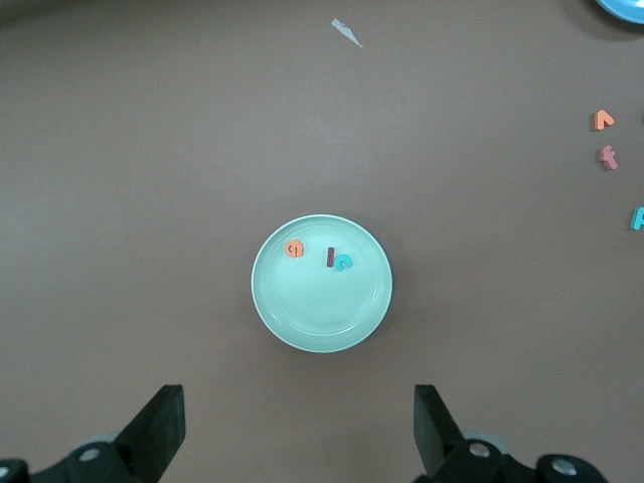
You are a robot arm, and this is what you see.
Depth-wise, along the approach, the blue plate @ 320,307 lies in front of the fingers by forty centimetres.
